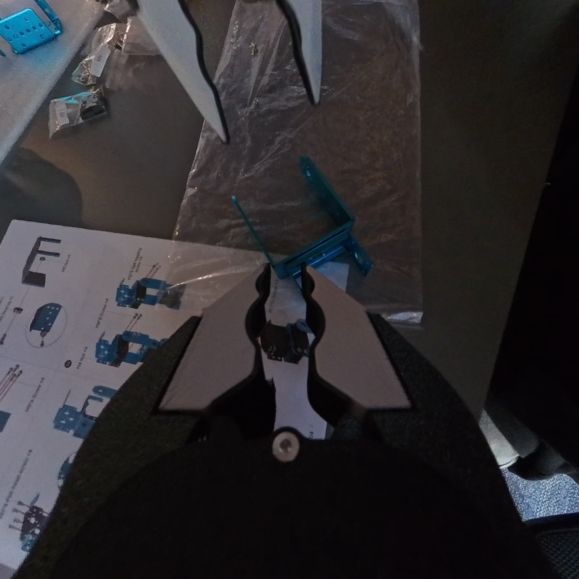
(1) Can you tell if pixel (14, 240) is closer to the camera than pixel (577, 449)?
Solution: No.
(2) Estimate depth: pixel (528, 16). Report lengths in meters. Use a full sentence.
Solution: The distance from the camera to pixel (528, 16) is 0.194 m.
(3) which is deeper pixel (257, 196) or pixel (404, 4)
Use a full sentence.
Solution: Between pixel (257, 196) and pixel (404, 4), the more distant from the lens is pixel (404, 4).
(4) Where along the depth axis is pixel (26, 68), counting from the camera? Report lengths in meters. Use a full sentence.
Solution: The depth of pixel (26, 68) is 0.256 m.
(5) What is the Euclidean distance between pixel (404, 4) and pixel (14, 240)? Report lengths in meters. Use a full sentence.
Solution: The distance from pixel (404, 4) to pixel (14, 240) is 0.394 m.
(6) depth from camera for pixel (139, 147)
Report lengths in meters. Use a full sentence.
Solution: Measured from the camera, pixel (139, 147) is 0.214 m away.
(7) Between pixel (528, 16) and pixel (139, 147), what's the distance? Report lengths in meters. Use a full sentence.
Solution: Measured point to point, pixel (528, 16) and pixel (139, 147) are 0.337 m apart.
